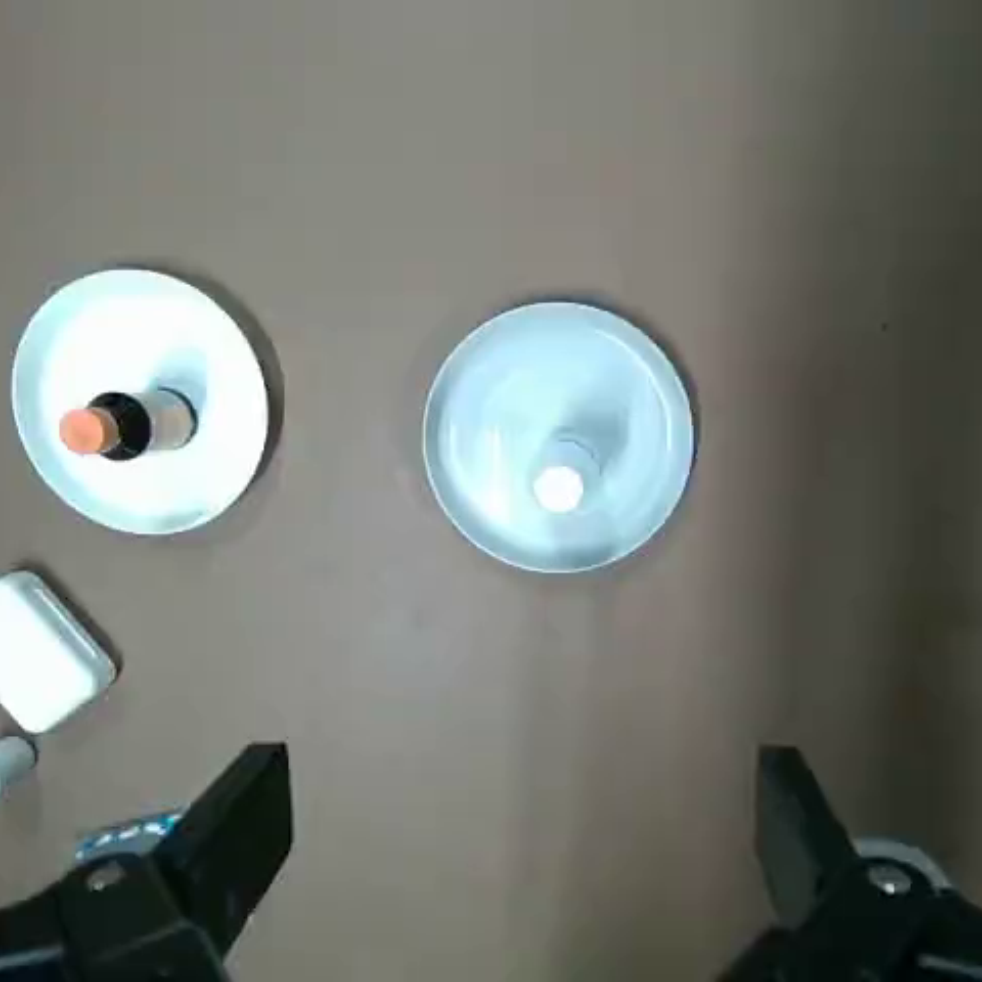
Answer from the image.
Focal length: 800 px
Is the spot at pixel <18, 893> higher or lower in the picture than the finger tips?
lower
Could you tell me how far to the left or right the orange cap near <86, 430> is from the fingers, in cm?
28.7 left
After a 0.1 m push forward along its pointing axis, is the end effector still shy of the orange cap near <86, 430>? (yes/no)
yes
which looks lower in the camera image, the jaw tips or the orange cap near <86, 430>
the jaw tips
